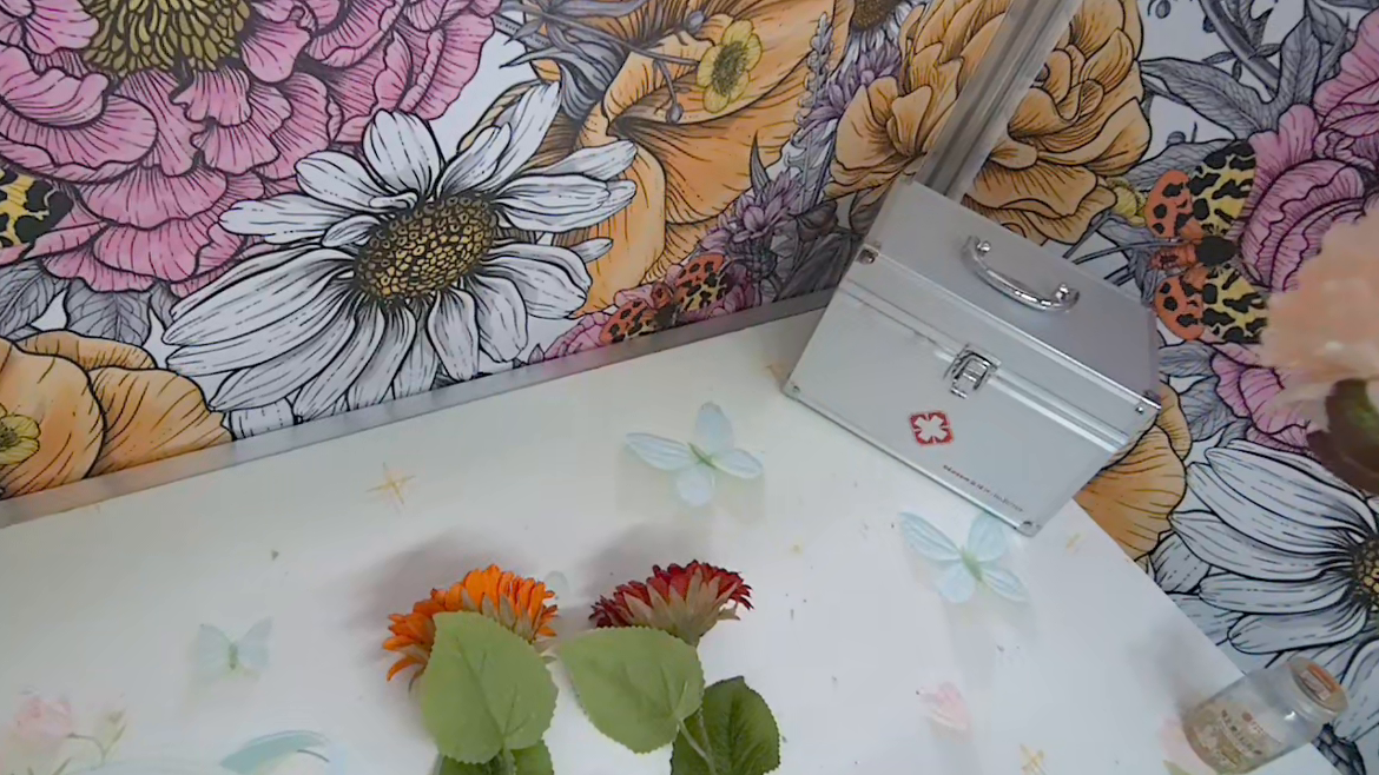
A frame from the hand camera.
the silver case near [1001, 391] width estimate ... 254 mm.
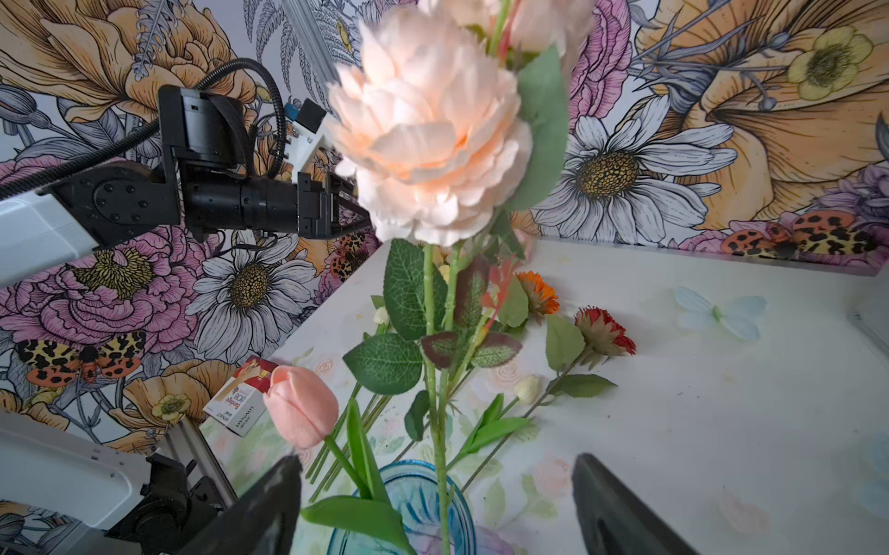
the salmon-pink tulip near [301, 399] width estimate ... 43 mm.
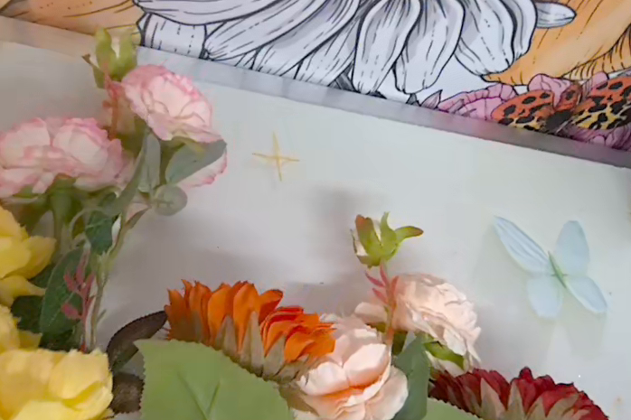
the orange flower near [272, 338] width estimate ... 32 mm.
